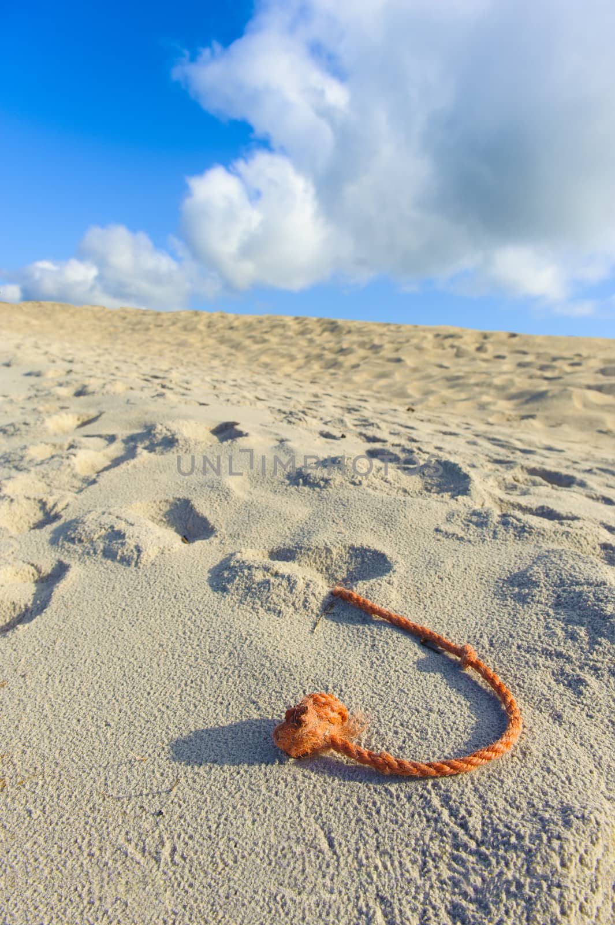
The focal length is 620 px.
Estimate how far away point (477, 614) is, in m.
0.857
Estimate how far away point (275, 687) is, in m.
0.733
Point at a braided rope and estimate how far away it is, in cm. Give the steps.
Location: (342, 727)
Endpoints: (275, 727), (515, 703)
Size in the image = sqrt((515 - 275)**2 + (727 - 703)**2) = 241 px
Real size ~ 25.0 cm
Depth = focal length * real size / size in the image = 620 * 25.0 / 241 = 64.3 cm
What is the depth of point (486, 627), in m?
0.828
